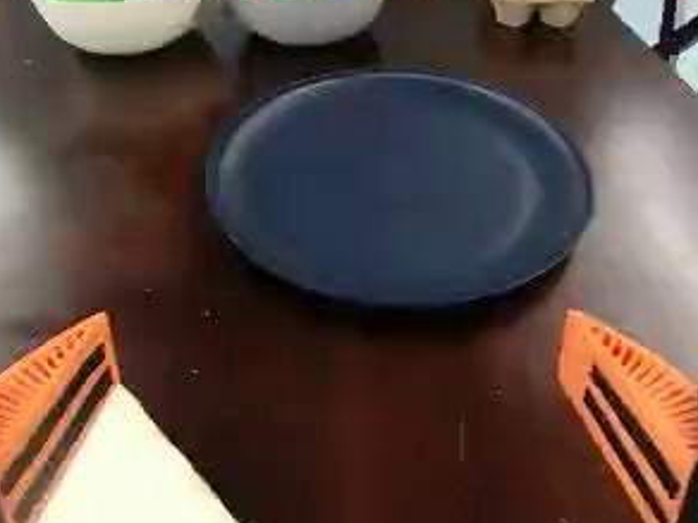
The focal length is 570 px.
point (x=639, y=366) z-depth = 6 inches.
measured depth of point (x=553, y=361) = 11 inches.
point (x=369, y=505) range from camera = 9 inches.
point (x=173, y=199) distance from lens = 15 inches.
